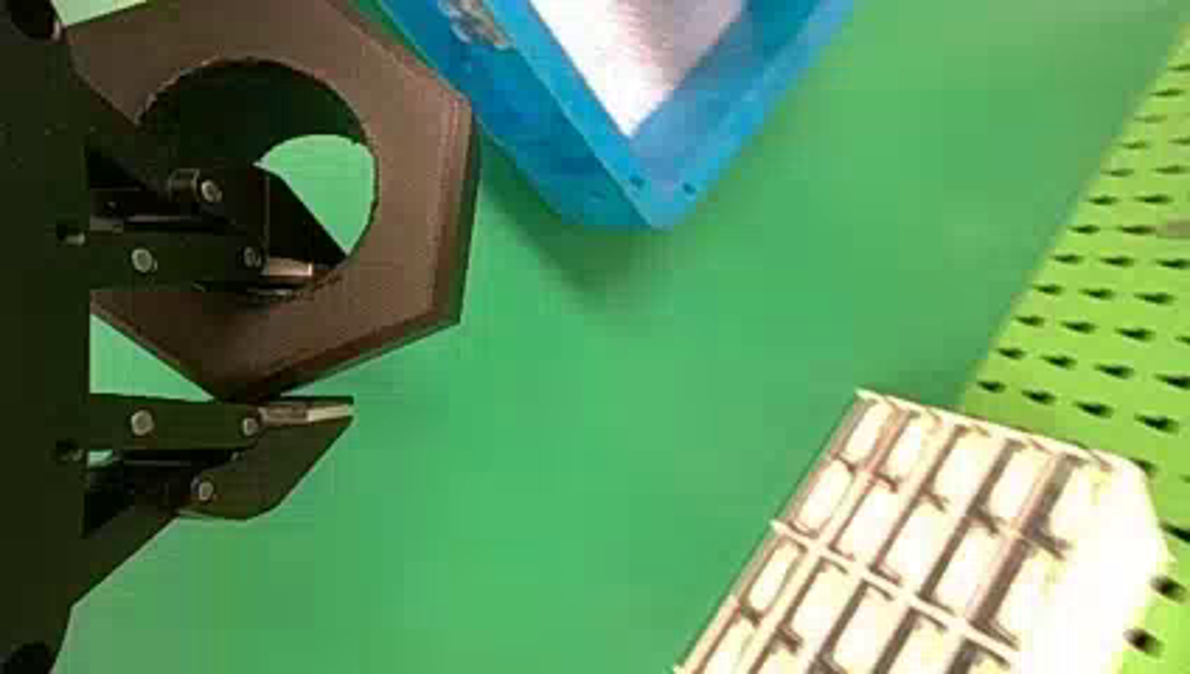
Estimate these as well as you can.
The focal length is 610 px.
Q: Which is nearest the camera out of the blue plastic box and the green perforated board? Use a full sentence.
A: When the blue plastic box and the green perforated board are compared by distance to the camera, the closer is the blue plastic box.
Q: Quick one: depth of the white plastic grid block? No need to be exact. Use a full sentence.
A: The white plastic grid block appears at a camera distance of 48 centimeters.
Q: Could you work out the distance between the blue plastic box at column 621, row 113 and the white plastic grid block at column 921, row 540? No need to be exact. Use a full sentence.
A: Measured point to point, the blue plastic box at column 621, row 113 and the white plastic grid block at column 921, row 540 are 40 centimeters apart.
